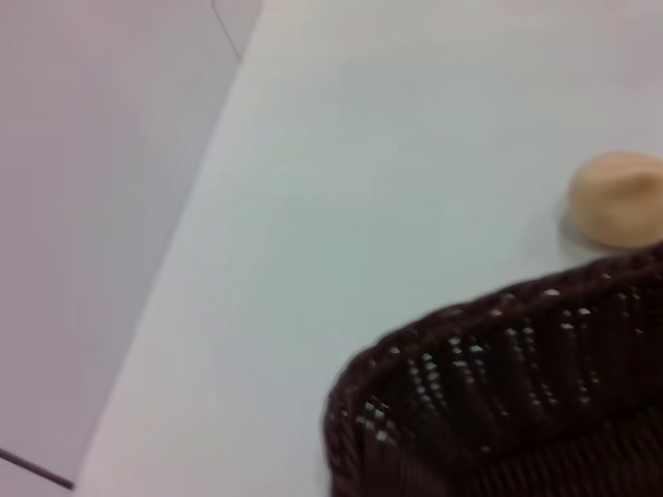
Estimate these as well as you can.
Compared to point (535,198), how much farther from the lens is point (310,31)? Answer in mm. Answer in JSON. Answer: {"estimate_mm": 198}
Calculate the distance from point (310,31) to point (535,198). Answer in mm. Answer in JSON. Answer: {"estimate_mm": 304}
How far does the camera sit from point (211,382)? Answer in mm. Answer in JSON. Answer: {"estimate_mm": 412}
Depth of point (113,477) from the viewer? Answer in mm. Answer in JSON. Answer: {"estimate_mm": 396}
the depth at point (431,111)? Answer in mm. Answer in JSON. Answer: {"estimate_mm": 489}
Along the viewing direction, how far away is point (214,357)? Answer in mm. Answer in JSON. Answer: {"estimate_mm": 422}
